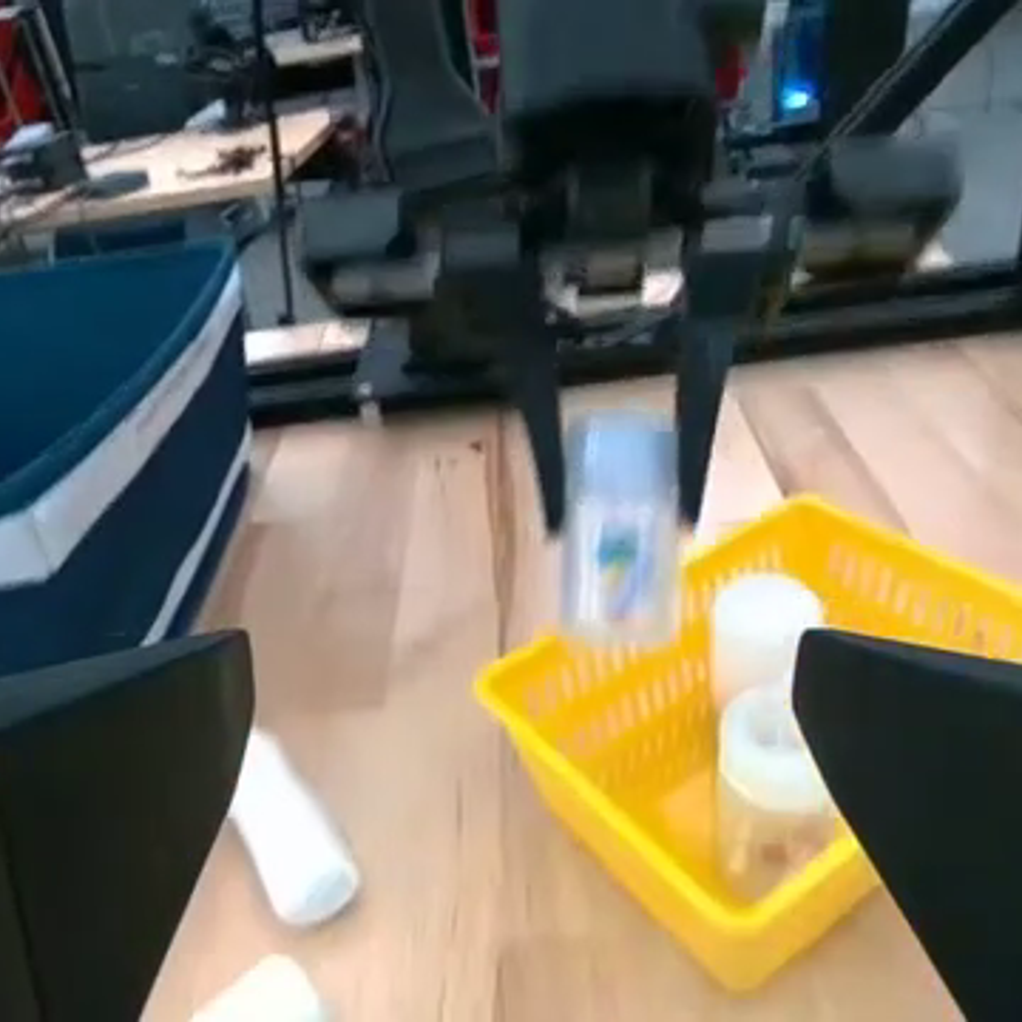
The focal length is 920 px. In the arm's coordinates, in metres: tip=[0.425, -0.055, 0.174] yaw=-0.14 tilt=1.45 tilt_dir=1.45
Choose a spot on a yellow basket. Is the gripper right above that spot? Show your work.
Yellow basket: pixel (603, 711)
Spot straight below the gripper: below the picture
Gap right in the picture ≈ 0.016 m
Gap up in the picture ≈ 0.151 m
Picture right, in the arm's axes = (cos(yaw), sin(yaw)) = (cos(-0.14), sin(-0.14)) = (0.990, -0.140)
Picture up, in the arm's axes = (-sin(yaw), cos(yaw)) = (0.140, 0.990)
Move = gap right · picture right + gap up · picture up = 0.016 · (0.990, -0.140) + 0.151 · (0.140, 0.990) = (0.037, 0.147) m
Target = tip + move = (0.425, -0.055) + (0.037, 0.147) = (0.462, 0.092) m
Length of the move = √(0.037² + 0.147²) = 0.152 m
Lined up (within 0.02 m)? 0.152 ≥ 0.02, so no
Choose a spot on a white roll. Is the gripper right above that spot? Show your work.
White roll: pixel (302, 855)
Spot straight below the gripper: below the picture
Gap right in the picture ≈ -0.085 m
Gap up in the picture ≈ 0.118 m
Picture right, in the arm's axes = (cos(yaw), sin(yaw)) = (cos(-0.14), sin(-0.14)) = (0.990, -0.140)
Picture up, in the arm's axes = (-sin(yaw), cos(yaw)) = (0.140, 0.990)
Move = gap right · picture right + gap up · picture up = -0.085 · (0.990, -0.140) + 0.118 · (0.140, 0.990) = (-0.068, 0.129) m
Target = tip + move = (0.425, -0.055) + (-0.068, 0.129) = (0.357, 0.074) m
Length of the move = √((-0.068)² + 0.129²) = 0.146 m
Lined up (within 0.02 m)? 0.146 ≥ 0.02, so no
